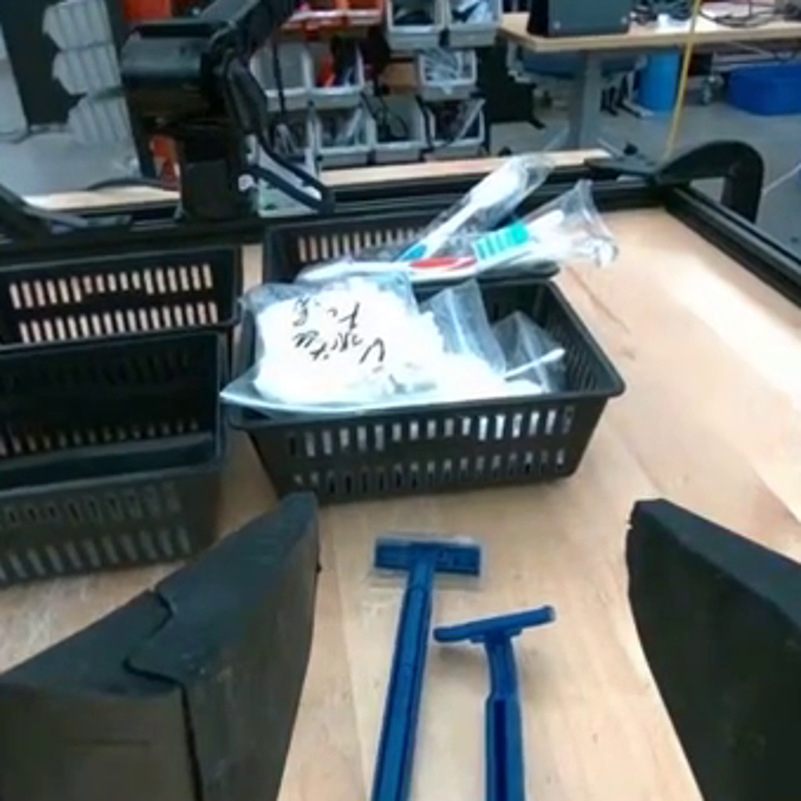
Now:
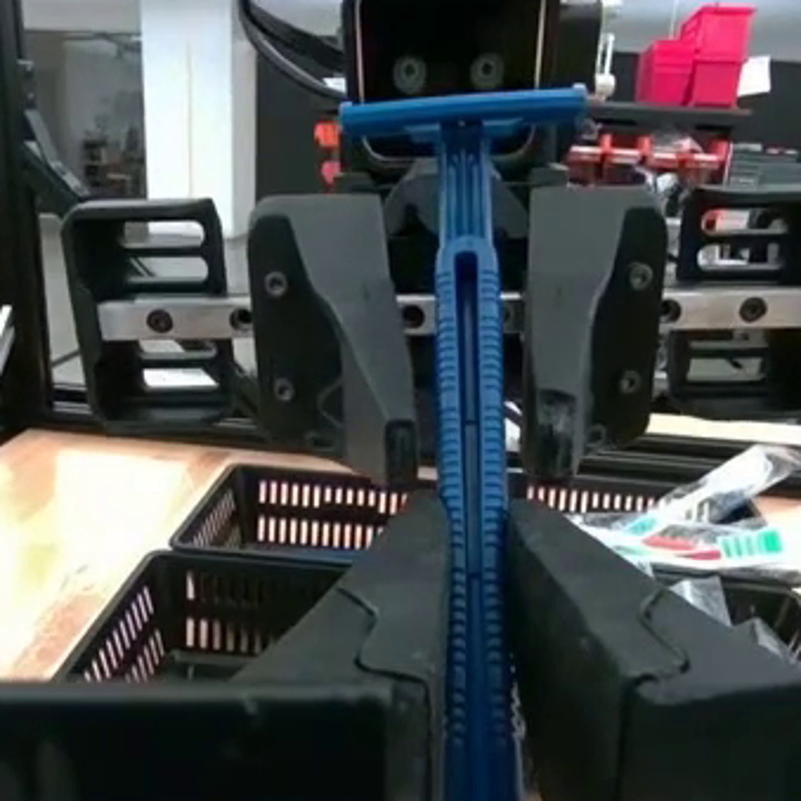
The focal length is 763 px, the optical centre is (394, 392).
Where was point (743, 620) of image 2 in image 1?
[503, 316]
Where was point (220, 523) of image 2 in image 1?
out of view
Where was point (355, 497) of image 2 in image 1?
[121, 281]
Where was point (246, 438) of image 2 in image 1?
[3, 255]
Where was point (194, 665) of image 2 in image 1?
out of view
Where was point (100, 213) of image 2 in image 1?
moved
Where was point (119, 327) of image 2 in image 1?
moved
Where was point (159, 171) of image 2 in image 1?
out of view
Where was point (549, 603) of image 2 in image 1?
on the gripper
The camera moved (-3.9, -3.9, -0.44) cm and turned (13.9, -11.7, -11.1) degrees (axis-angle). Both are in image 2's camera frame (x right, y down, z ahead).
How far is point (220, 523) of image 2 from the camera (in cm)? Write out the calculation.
Match in image 1: out of view, so can't triangulate
Depth by eye ≈ 44.2 cm
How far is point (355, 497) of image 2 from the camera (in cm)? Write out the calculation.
Match in image 1: (121, 281)
Lens distortion: small
Corrected for the turn = (121, 281) rotated by (-13.9, 11.7, 11.1) degrees = (296, 434)
Parallax in y = 434 − 497 = -63 px
Pixels from centre = 434 − 392 = 42 px
Depth = (focal length × move down − pixels from centre × move ahead) / parallax = (763 × (-3.9) − 42 × (-0.44)) / (-63) = (-2975.7 − (-18.48)) / (-63) = -2957.22 / (-63) = 46.9 cm
